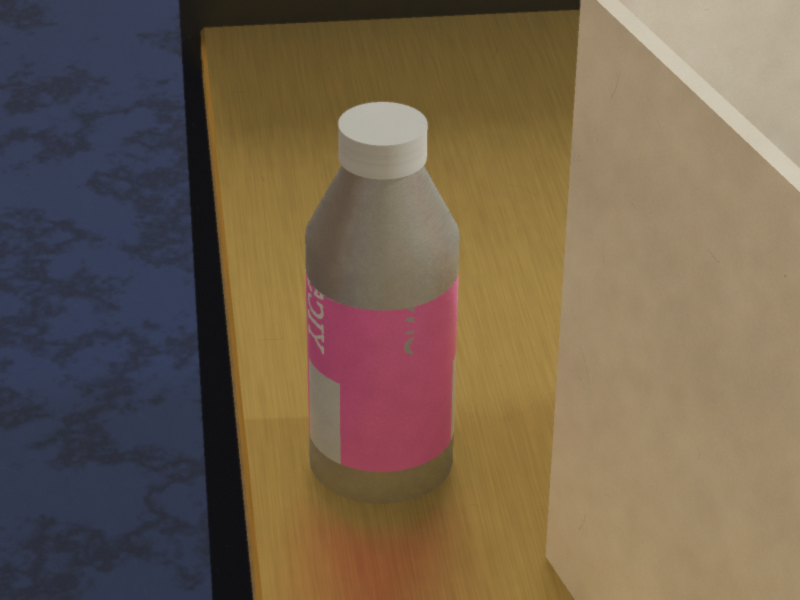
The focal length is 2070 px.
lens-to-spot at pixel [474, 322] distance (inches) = 33.4
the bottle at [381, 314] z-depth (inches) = 27.8
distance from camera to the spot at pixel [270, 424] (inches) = 31.1
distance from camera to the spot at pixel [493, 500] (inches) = 29.7
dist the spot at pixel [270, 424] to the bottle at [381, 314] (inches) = 4.1
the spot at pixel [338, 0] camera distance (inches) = 42.2
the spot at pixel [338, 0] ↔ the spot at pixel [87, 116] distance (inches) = 50.4
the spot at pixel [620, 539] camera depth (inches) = 26.0
